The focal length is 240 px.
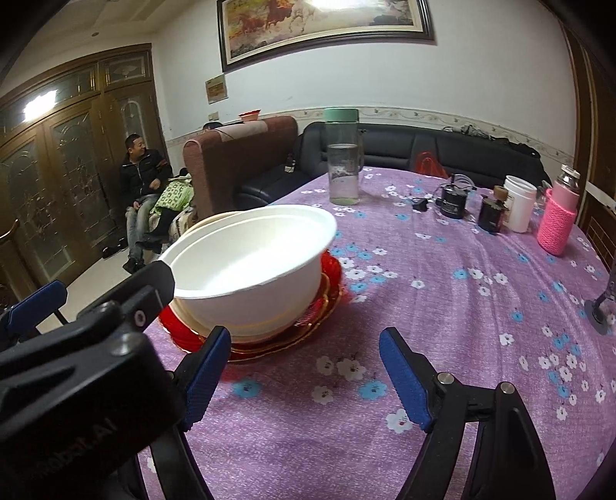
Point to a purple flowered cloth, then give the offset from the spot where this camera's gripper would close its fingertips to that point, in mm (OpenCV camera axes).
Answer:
[443, 308], offset (163, 14, 113)

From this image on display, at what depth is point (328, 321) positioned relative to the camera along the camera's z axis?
0.799 ft

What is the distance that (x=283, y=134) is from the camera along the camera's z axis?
1615 millimetres

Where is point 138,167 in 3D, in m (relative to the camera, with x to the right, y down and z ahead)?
(-1.572, -0.928, 1.695)

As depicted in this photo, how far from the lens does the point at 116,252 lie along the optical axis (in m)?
2.119

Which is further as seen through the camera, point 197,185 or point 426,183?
point 197,185

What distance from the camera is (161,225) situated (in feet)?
5.144

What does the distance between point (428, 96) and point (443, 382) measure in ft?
5.987

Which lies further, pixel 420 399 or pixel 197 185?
pixel 197 185

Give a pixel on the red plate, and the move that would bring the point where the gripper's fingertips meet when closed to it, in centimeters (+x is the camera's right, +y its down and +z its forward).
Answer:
(327, 304), offset (2.0, -0.1, 8.6)

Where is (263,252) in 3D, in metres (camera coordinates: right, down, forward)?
(-0.043, -0.014, 0.245)

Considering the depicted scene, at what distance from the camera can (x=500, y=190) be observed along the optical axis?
1.061 feet

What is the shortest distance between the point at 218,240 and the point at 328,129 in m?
0.332

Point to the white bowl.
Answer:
(250,262)

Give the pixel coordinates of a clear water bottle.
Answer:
(343, 158)

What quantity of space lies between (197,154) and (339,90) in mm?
1172

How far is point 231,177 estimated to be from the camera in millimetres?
1335

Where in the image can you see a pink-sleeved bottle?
[556,215]

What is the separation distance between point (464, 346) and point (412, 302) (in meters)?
0.084

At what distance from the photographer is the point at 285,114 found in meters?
1.743

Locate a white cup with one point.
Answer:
(520,208)

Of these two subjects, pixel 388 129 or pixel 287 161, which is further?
pixel 287 161

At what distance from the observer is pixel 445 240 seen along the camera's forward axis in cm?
34.7
